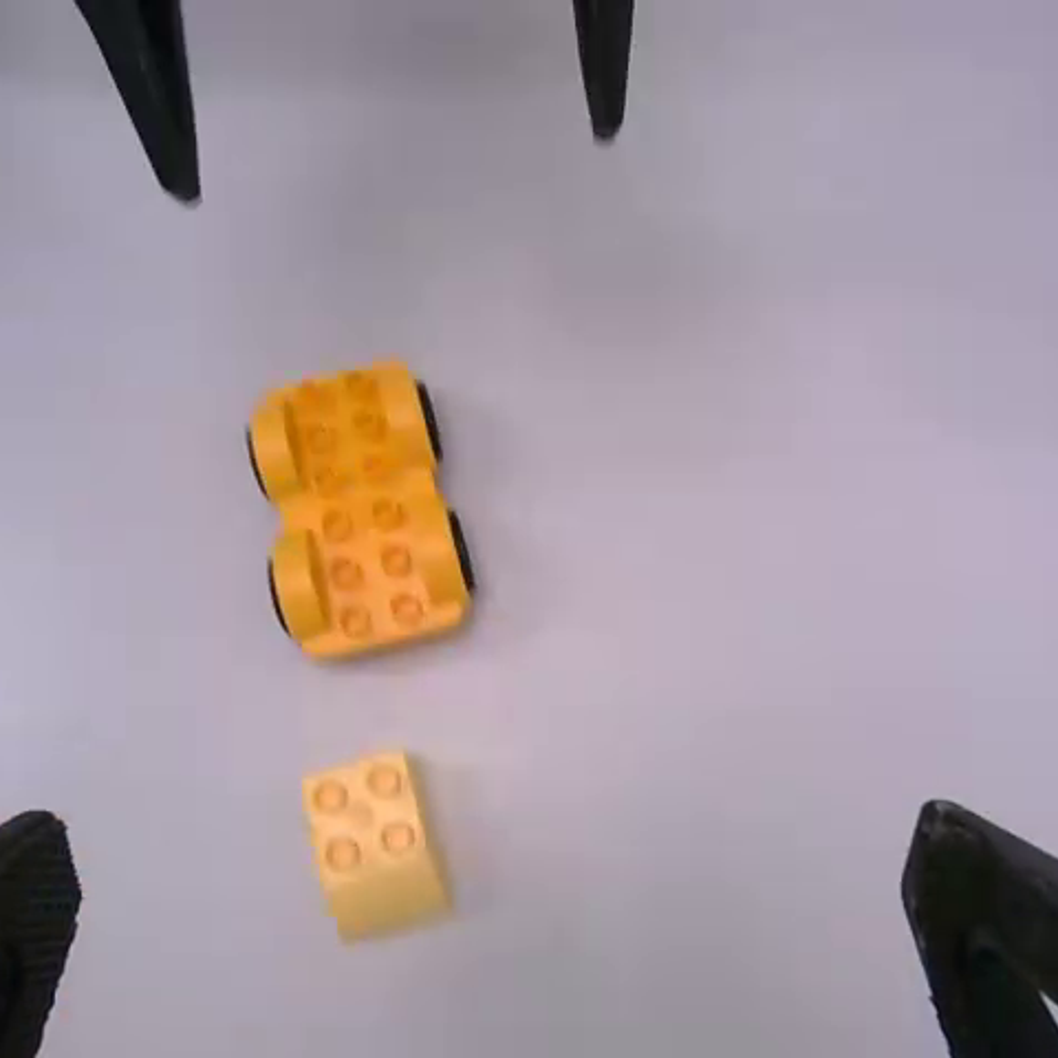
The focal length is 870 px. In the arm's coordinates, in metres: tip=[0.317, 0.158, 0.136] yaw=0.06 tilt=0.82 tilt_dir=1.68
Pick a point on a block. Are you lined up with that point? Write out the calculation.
Block: pixel (373, 847)
Spot straight below the gripper: (518, 863)
Error right in the picture ≈ -0.040 m
Error up in the picture ≈ 0.004 m
Picture right, in the arm's axes = (cos(yaw), sin(yaw)) = (cos(0.06), sin(0.06)) = (0.998, 0.060)
Picture up, in the arm's axes = (-sin(yaw), cos(yaw)) = (-0.060, 0.998)
Move = error right × picture right + error up × picture up = -0.040 × (0.998, 0.060) + 0.004 × (-0.060, 0.998) = (-0.040, 0.002) m
New position = tip + move = (0.317, 0.158) + (-0.040, 0.002) = (0.277, 0.160) m
Distance to move = √((-0.040)² + 0.002²) = 0.040 m
Lined up (within 0.02 m)? 0.040 ≥ 0.02, so no
